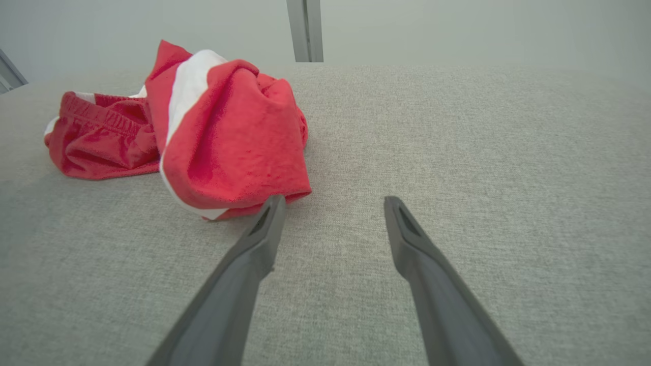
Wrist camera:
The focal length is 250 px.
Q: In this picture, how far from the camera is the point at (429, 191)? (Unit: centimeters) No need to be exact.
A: 17cm
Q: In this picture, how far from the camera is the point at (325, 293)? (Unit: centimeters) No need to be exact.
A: 13cm
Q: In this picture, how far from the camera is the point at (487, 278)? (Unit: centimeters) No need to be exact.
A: 13cm
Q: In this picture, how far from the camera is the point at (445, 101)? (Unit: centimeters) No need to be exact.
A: 25cm
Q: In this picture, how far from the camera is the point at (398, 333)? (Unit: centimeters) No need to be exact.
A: 12cm
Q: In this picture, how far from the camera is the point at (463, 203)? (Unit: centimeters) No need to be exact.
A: 16cm
